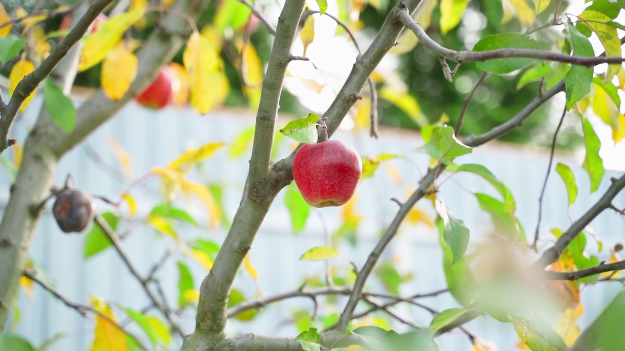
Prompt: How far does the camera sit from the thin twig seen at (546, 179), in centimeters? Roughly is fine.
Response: 91 centimeters.

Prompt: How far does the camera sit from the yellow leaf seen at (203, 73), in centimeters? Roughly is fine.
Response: 108 centimeters.

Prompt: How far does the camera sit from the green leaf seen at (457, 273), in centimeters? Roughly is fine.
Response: 94 centimeters.

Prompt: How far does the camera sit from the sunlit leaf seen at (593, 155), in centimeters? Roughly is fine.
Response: 88 centimeters.

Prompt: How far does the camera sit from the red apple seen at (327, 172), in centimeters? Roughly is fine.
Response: 77 centimeters.

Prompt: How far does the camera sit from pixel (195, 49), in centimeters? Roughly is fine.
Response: 109 centimeters.

